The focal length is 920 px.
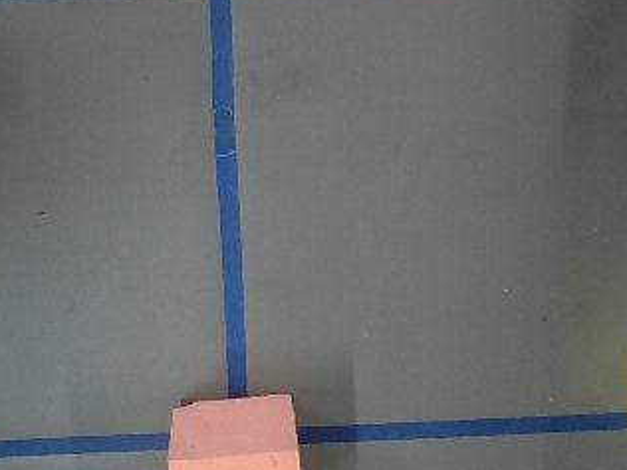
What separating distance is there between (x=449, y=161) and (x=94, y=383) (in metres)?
0.213

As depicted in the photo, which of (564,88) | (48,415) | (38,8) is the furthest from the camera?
(48,415)

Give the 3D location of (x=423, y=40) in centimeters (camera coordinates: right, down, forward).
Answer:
(5.1, -9.1, 43.5)

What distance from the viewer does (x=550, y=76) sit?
0.445m

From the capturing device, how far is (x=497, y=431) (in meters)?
0.502

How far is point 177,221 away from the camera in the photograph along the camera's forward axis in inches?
17.81

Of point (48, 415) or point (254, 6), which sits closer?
point (254, 6)

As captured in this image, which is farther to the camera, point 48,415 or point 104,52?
point 48,415

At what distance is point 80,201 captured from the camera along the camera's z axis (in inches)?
17.53

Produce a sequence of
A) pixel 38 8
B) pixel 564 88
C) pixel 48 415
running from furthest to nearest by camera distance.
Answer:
1. pixel 48 415
2. pixel 564 88
3. pixel 38 8

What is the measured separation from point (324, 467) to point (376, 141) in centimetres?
17.9

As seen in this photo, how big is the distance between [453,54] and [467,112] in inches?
1.13

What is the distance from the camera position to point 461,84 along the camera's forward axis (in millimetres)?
443

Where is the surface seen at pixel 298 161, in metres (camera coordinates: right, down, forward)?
(-0.007, -0.036, 0.448)

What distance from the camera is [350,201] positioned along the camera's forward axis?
456mm

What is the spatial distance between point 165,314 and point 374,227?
11.4 cm

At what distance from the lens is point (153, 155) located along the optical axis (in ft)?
1.448

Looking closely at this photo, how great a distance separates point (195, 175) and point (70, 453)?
0.168 metres

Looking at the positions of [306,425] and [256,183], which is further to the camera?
[306,425]

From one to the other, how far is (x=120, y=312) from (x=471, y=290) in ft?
0.584

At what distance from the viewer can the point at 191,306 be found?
467 millimetres

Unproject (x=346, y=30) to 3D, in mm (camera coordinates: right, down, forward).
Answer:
(15, -96, 430)

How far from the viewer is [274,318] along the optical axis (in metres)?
0.473
